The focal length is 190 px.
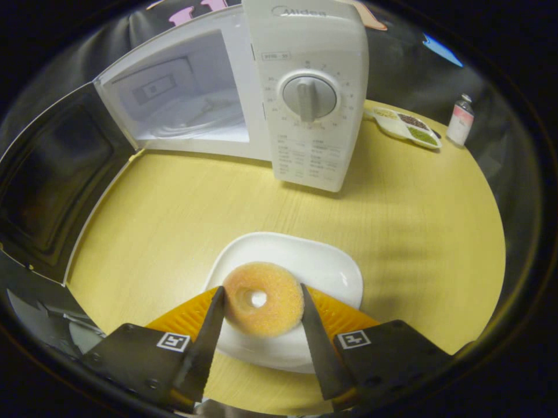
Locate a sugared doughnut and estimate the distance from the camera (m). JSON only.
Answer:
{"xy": [263, 314], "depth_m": 0.117}

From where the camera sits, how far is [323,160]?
18.3 centimetres

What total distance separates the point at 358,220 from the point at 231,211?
15.3cm

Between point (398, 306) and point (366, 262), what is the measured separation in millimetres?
70

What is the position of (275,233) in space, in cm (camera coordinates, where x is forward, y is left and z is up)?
(19.7, 0.4, -3.0)

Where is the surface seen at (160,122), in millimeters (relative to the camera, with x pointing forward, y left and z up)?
(295, 246, 216)

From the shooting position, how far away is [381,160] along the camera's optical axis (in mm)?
260

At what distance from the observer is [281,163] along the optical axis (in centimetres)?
20.8

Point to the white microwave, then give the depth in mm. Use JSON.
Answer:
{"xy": [310, 97], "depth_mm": 117}

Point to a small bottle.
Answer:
[460, 121]

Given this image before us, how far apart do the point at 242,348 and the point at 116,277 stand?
20.6 cm

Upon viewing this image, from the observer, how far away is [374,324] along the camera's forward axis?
0.255 feet

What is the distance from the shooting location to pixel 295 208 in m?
0.220

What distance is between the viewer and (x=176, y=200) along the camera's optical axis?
0.243 meters

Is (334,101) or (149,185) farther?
(149,185)

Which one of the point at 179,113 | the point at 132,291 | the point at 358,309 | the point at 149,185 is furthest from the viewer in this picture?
the point at 179,113

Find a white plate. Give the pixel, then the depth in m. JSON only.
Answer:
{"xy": [328, 267], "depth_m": 0.168}

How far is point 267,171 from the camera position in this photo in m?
0.262

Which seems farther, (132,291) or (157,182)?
(157,182)

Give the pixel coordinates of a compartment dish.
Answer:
[408, 125]

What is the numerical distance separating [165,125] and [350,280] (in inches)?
16.59

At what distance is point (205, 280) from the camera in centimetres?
17.3
